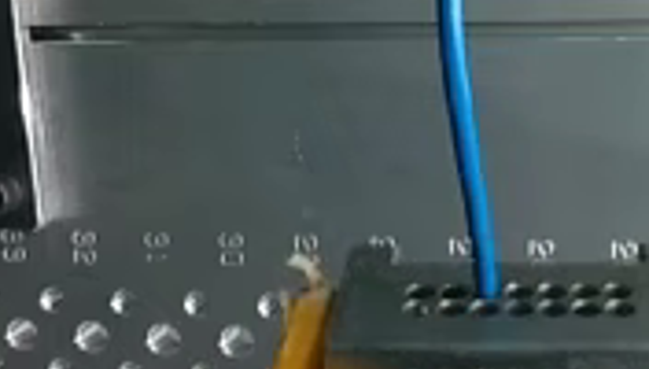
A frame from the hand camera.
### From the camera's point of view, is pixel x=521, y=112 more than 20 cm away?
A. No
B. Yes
B

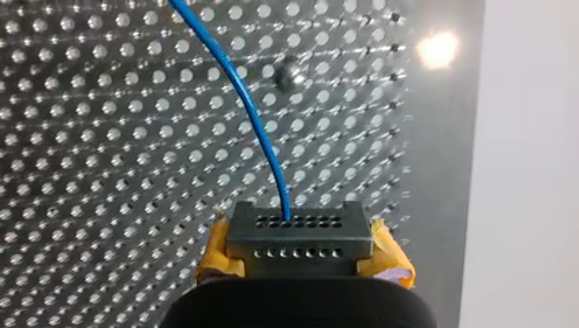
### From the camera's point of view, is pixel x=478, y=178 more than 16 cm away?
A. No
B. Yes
B

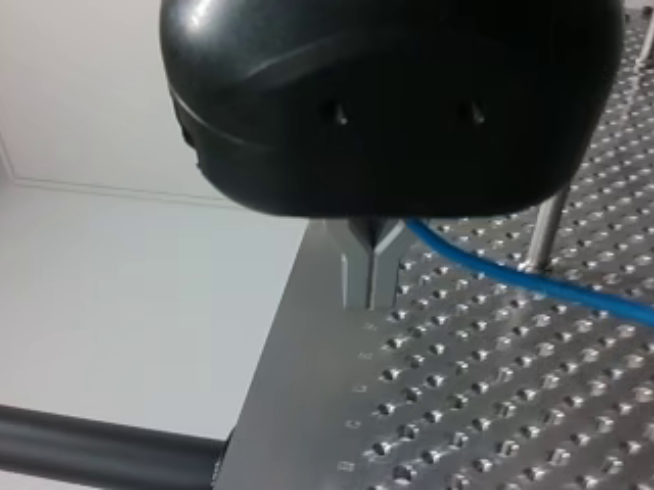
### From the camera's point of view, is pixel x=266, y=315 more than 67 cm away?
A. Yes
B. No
A

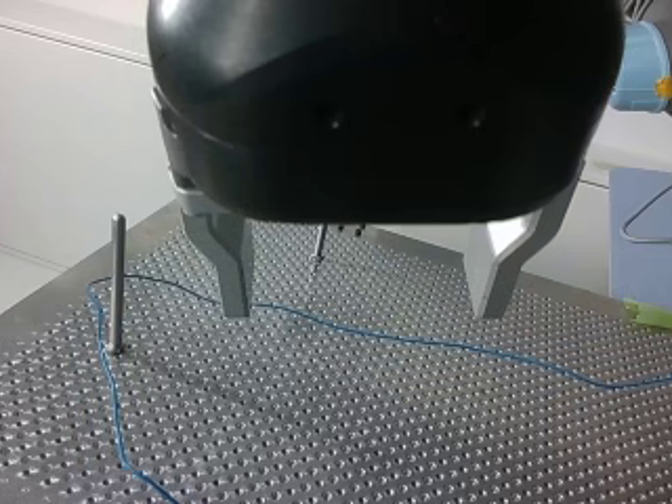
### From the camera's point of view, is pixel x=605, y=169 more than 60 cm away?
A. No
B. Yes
B

